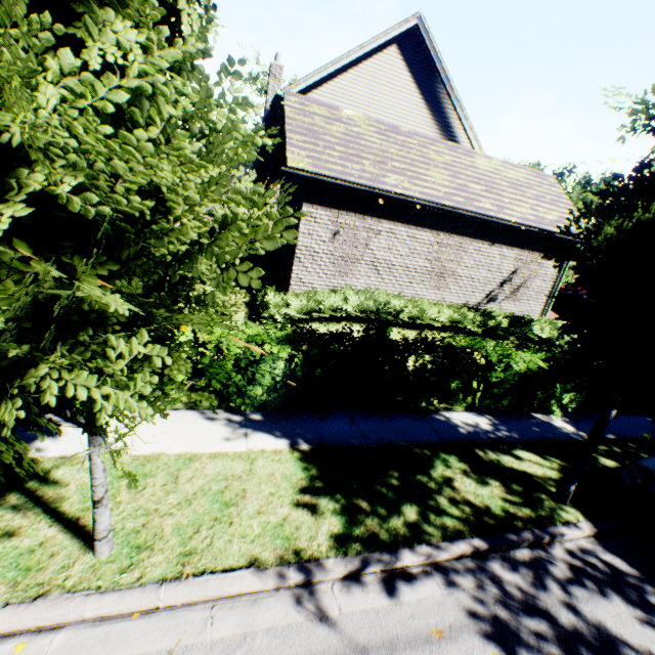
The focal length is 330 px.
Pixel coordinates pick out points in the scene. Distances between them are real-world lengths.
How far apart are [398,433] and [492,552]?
2491 mm

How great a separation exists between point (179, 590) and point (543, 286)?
13.9 meters

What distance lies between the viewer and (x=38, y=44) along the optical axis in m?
1.41

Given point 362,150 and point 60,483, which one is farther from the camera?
point 362,150

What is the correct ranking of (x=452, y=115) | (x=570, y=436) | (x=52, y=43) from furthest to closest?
1. (x=452, y=115)
2. (x=570, y=436)
3. (x=52, y=43)

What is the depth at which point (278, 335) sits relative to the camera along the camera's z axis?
6055 mm

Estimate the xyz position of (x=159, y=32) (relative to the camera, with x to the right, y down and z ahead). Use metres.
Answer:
(-0.88, -1.55, 1.72)

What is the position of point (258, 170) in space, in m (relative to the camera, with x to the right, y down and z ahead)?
(-3.57, -8.12, 16.92)

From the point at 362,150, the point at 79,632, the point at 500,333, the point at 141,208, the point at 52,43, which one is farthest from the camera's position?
the point at 500,333

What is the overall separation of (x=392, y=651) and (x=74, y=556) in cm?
349

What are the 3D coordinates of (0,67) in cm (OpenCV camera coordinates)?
(-135, -108, 136)

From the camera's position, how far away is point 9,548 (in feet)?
11.3

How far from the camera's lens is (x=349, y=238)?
967cm

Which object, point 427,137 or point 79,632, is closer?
point 79,632

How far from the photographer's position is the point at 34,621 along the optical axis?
297 cm

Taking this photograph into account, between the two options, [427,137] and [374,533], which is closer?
[374,533]

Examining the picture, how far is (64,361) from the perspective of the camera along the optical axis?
1.95 meters

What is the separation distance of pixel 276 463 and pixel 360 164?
821cm

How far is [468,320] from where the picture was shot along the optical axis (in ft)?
35.5

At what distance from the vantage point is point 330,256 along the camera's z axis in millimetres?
9703

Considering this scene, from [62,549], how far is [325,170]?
29.0 feet

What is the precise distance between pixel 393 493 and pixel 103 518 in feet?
12.7

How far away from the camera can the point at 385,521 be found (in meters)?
4.68
